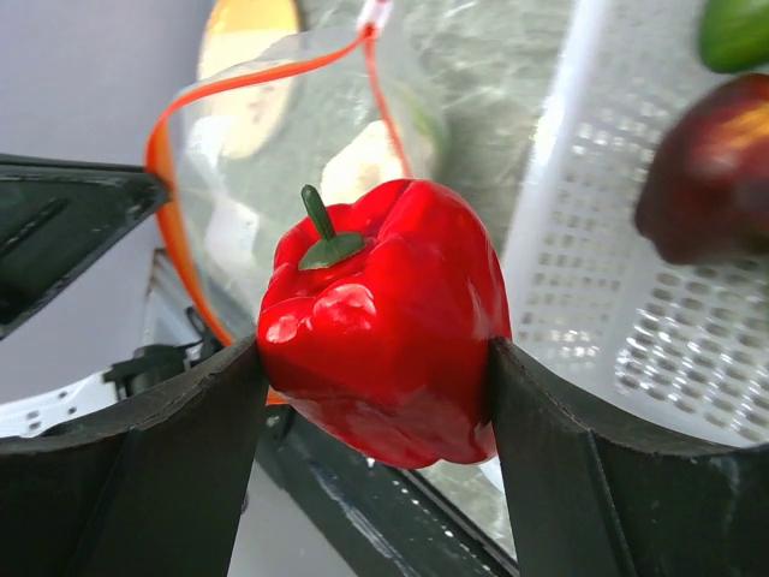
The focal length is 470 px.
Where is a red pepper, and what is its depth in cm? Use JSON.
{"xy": [382, 311], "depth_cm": 11.2}
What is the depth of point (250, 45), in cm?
54.0
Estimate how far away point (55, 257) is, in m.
0.185
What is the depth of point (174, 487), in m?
0.085
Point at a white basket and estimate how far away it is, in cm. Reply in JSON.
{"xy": [666, 341], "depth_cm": 27.4}
